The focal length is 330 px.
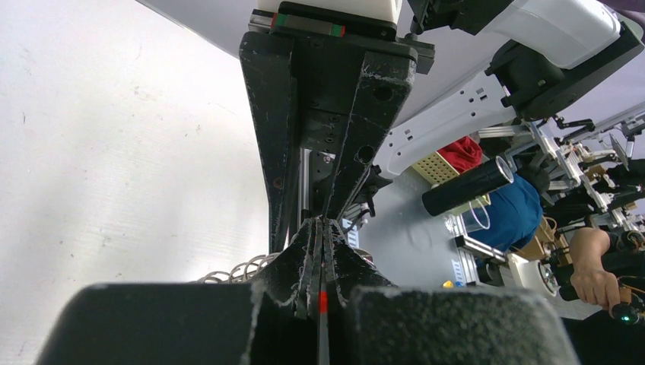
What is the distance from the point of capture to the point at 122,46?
47.8 centimetres

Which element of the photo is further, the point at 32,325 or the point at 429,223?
the point at 429,223

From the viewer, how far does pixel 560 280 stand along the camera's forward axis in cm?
97.8

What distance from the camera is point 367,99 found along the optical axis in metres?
0.142

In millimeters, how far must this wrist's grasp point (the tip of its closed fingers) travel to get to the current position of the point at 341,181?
32

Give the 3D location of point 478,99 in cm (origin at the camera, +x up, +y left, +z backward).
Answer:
(11.1, -19.4, -42.1)

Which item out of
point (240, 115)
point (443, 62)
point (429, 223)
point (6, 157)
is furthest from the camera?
point (429, 223)

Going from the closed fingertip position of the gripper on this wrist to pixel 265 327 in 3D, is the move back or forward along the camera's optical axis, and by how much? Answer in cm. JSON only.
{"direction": "back", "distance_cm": 11.2}

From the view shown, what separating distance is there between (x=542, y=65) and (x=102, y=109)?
21.19 inches

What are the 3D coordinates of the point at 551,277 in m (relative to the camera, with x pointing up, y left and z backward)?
(-0.277, -0.677, -0.984)

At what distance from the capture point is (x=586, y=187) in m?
3.214

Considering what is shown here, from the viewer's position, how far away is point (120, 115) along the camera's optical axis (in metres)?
0.431

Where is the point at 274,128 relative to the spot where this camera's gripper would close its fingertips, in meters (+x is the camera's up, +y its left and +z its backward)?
(0.046, 0.023, -0.008)

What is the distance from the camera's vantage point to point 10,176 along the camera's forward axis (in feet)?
1.072

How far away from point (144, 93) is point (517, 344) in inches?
21.28

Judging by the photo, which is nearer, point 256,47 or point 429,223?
point 256,47

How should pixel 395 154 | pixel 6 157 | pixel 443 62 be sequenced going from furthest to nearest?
1. pixel 443 62
2. pixel 395 154
3. pixel 6 157

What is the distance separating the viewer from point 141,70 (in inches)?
18.99

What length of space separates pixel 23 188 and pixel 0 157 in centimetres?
3.8

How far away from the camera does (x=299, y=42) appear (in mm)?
136

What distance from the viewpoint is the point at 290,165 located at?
171mm

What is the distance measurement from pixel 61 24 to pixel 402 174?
2.367 feet

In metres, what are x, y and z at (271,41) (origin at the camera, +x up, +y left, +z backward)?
(0.058, 0.023, -0.133)

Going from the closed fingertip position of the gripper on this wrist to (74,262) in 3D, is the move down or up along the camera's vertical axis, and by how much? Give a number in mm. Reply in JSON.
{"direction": "down", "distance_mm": 59}

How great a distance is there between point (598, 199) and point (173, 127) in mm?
4005

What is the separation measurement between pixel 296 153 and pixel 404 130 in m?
0.332

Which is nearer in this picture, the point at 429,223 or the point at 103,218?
the point at 103,218
